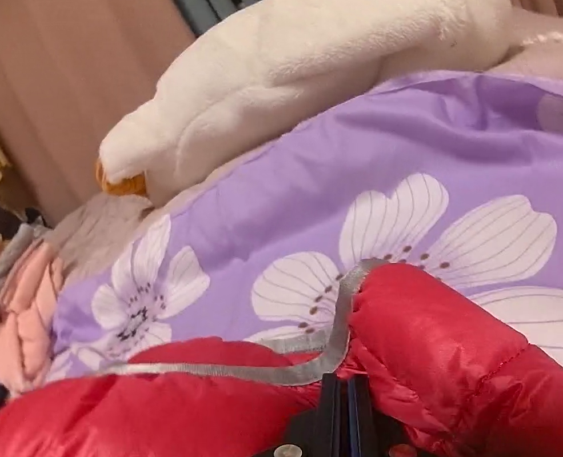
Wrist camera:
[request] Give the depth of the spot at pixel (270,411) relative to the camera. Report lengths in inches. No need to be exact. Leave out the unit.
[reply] 5
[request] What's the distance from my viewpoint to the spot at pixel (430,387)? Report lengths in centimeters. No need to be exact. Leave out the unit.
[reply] 9
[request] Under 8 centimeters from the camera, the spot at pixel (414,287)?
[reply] no
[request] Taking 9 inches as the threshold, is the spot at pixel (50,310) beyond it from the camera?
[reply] yes
